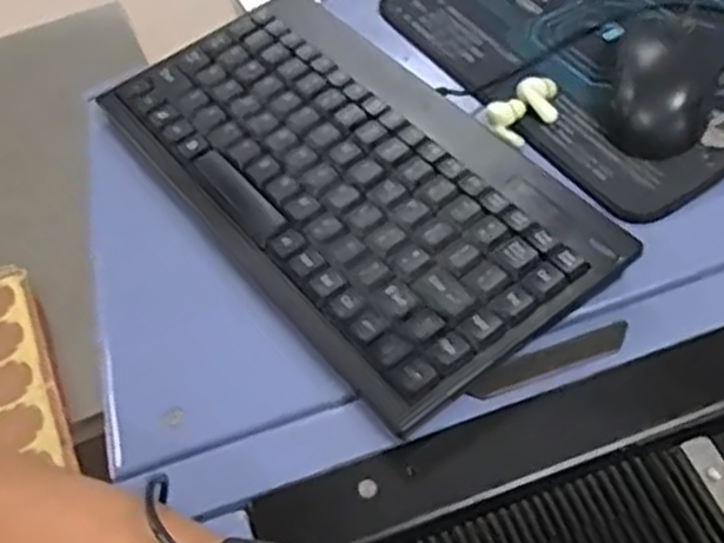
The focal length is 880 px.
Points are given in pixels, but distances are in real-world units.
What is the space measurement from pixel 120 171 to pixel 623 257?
28.3 cm

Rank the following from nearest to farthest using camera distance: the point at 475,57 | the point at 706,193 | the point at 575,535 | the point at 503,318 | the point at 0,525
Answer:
the point at 0,525 → the point at 575,535 → the point at 503,318 → the point at 706,193 → the point at 475,57

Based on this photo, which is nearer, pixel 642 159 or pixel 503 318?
pixel 503 318

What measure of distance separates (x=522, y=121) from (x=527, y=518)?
237mm

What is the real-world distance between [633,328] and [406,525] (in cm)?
14.3

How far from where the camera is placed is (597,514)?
35.1 centimetres

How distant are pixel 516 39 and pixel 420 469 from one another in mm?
301

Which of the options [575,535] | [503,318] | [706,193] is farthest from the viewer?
[706,193]

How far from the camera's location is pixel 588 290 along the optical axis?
0.40m

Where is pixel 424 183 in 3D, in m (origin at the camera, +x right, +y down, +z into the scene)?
(0.032, -0.044, 0.444)

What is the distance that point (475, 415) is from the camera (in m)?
0.38

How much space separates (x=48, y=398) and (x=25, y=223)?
23.2 centimetres

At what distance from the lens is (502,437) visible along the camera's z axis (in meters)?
0.38

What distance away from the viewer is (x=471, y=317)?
0.39m

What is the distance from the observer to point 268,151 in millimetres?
479

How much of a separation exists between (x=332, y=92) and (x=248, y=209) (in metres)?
0.09

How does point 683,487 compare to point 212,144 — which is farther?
point 212,144

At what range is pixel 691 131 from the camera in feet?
1.55

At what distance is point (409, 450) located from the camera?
1.236 feet

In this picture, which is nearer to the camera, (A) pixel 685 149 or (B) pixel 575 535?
(B) pixel 575 535

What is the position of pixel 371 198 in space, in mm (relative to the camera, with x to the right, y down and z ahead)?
(5, -37, 444)

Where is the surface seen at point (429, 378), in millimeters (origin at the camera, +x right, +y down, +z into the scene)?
(29, 46, 375)

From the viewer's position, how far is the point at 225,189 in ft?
1.54
